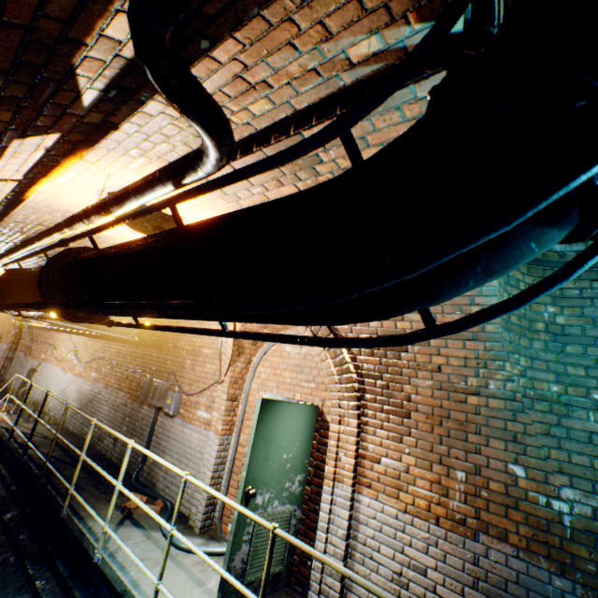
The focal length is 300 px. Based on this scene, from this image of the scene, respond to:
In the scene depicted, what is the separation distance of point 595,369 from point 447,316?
51.2 inches

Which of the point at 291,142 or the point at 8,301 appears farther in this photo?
the point at 8,301

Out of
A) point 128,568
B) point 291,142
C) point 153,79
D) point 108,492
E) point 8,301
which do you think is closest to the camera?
point 153,79

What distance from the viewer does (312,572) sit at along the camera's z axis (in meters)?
3.30

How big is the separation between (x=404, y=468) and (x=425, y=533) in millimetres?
575

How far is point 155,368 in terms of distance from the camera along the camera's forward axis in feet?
21.2

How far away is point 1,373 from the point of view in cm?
1361

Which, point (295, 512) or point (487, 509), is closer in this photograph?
point (487, 509)

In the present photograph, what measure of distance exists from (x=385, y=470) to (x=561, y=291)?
258 cm

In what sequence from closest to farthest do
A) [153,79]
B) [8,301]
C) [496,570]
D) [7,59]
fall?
[153,79], [7,59], [496,570], [8,301]

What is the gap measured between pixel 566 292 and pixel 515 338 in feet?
2.45

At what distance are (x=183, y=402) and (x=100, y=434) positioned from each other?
3218mm

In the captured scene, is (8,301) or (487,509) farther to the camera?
(8,301)

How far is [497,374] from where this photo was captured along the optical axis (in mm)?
2754

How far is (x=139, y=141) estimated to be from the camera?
204 centimetres

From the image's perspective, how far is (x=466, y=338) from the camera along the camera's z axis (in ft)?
9.27

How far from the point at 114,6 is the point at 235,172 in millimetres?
666

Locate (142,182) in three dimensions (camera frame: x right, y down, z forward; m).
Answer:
(-0.93, -0.69, 1.78)

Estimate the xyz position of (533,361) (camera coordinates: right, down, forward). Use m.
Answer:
(2.18, 0.58, 2.77)

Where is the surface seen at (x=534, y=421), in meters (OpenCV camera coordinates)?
(2.08, 1.09, 2.64)

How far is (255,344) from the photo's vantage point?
16.5ft

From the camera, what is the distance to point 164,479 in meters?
5.38

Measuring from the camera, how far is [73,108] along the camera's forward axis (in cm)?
159
